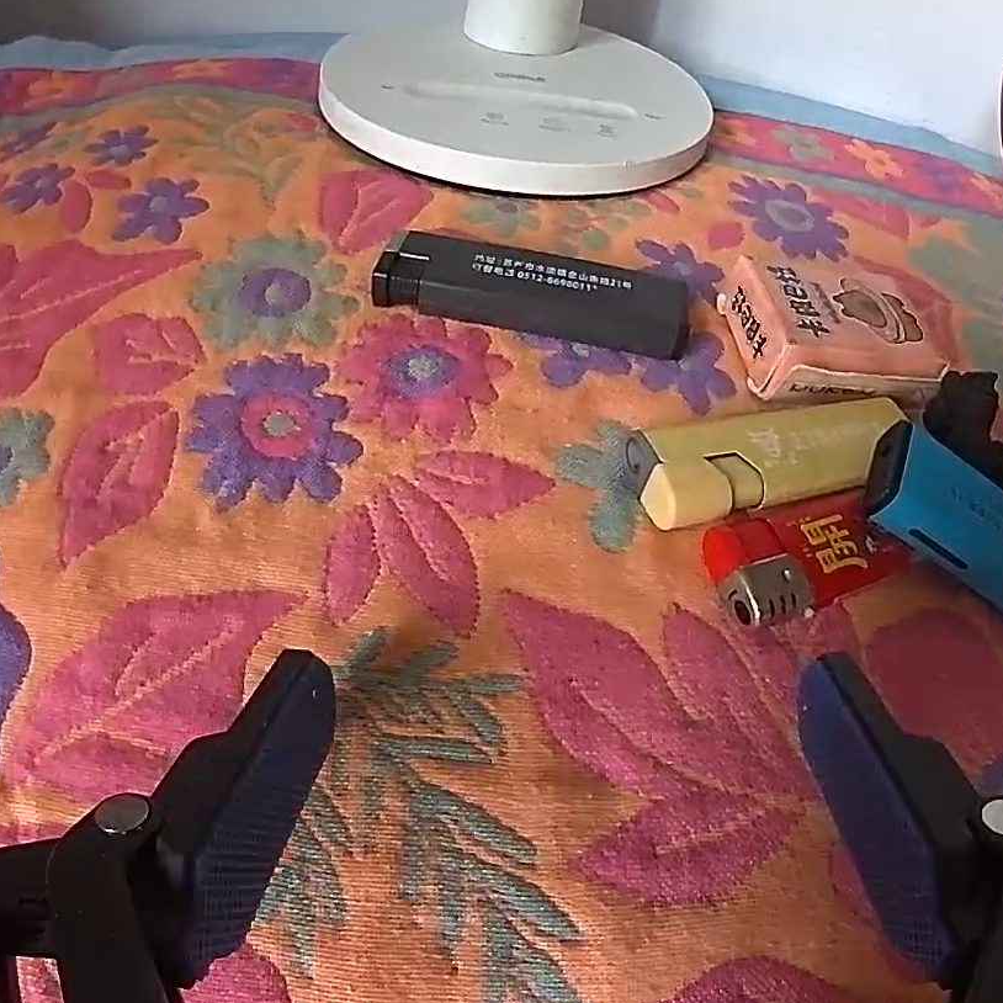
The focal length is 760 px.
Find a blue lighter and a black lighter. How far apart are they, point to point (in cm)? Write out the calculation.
Blue lighter: at (991, 542), depth ≈ 14.8 cm
Black lighter: at (532, 296), depth ≈ 18.6 cm
Difference in the image plane ≈ 11.8 cm
Depth difference = 18.6 - 14.8 = 3.8 cm
Distance = sqrt(difference in the image plane^2 + depth difference^2) = sqrt(11.8^2 + 3.8^2) = 12.4 cm
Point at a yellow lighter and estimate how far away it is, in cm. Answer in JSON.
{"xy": [764, 457], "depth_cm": 16.1}
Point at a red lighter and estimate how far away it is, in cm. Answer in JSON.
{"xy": [795, 568], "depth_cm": 14.5}
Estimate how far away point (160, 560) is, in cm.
13.2
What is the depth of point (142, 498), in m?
0.140
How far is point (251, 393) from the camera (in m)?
0.163
